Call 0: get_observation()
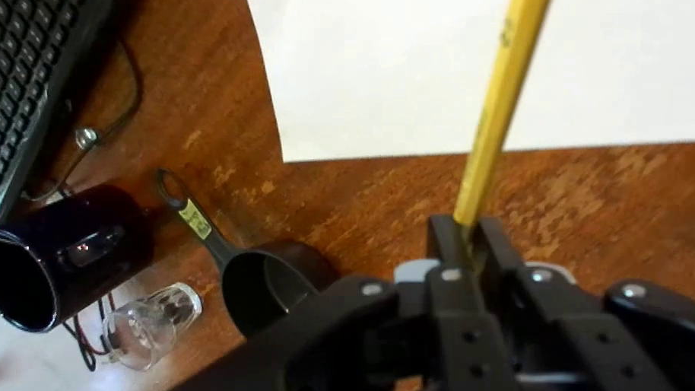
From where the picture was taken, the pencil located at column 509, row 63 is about 110 mm away.
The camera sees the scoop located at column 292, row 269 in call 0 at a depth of 367 mm.
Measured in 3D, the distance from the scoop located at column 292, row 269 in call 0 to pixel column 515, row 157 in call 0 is 159 mm.
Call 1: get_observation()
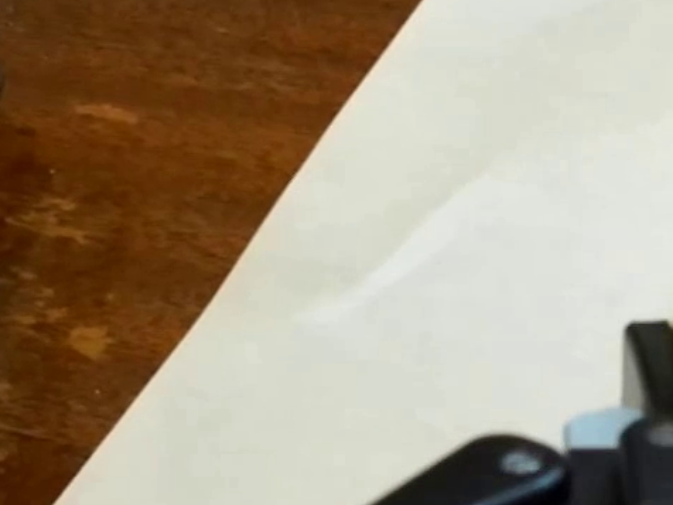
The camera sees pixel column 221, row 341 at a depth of 259 mm.
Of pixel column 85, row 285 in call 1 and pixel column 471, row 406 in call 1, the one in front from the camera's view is pixel column 471, row 406 in call 1.
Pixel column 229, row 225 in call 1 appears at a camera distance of 274 mm.
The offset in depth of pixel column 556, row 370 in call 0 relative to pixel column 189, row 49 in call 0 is -280 mm.
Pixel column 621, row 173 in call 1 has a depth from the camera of 247 mm.
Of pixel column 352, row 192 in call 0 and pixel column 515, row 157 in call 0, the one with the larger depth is pixel column 352, row 192 in call 0.
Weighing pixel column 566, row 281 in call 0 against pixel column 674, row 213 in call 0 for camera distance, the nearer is pixel column 566, row 281 in call 0.
